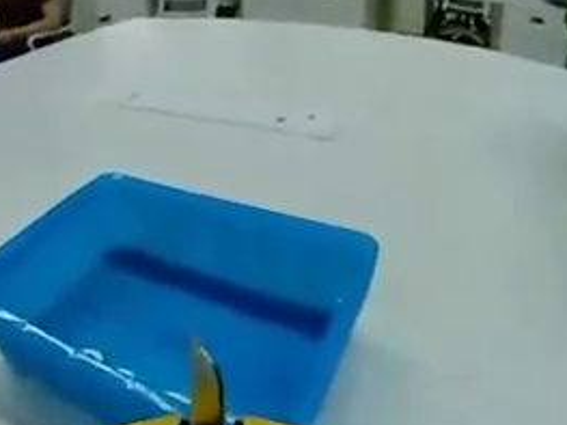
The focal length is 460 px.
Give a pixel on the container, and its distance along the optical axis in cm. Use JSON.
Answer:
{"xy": [169, 288], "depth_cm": 24.8}

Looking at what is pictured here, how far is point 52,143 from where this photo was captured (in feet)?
1.378

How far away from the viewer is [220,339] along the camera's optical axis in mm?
221

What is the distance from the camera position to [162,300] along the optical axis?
0.788ft

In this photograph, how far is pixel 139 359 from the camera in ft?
0.678

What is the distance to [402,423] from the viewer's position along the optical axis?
186 mm

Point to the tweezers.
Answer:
(205, 400)

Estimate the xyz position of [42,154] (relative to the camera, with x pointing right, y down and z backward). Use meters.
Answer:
(-0.235, -0.056, -0.398)

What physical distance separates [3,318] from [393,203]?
0.270 m

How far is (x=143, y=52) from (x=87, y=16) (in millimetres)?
2603

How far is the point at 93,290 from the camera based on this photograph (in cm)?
24.3

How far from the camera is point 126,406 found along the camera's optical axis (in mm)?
158

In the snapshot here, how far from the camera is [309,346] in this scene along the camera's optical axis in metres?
0.221

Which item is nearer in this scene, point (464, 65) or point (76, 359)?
point (76, 359)

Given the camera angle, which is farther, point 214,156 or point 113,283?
point 214,156

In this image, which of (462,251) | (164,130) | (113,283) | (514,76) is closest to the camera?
(113,283)

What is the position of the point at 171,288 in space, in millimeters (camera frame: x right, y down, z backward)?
(-62, 43, -248)

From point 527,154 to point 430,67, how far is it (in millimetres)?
290

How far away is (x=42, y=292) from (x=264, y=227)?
0.412 feet
